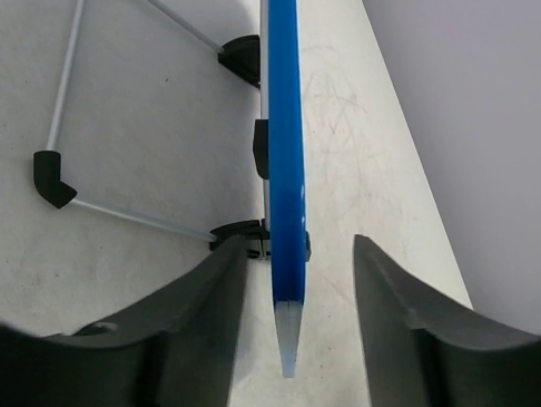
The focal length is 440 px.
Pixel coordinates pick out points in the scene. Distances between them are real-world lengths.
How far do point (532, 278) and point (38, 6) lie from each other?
28.96 inches

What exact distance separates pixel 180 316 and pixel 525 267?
73.6cm

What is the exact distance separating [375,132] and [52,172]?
0.438 m

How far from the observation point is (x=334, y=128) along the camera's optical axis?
0.461 meters

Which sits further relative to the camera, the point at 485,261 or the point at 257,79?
the point at 485,261

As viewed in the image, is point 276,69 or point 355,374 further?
point 355,374

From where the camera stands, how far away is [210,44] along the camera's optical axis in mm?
327

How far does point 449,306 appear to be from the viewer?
85mm

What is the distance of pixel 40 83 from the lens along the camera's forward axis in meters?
0.213

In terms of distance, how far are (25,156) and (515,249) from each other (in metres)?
0.704

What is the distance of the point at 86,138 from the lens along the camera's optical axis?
0.735 feet

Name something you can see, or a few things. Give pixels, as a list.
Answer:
- thin wire stand (64, 86)

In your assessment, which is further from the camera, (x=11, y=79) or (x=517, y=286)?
(x=517, y=286)

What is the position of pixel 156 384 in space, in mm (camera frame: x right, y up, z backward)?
(-17, -26, -65)

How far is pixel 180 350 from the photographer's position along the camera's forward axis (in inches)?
3.02

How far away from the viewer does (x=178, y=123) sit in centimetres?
27.9

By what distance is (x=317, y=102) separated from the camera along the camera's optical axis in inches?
17.62

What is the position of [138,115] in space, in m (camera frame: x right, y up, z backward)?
(-0.077, 0.051, -0.255)
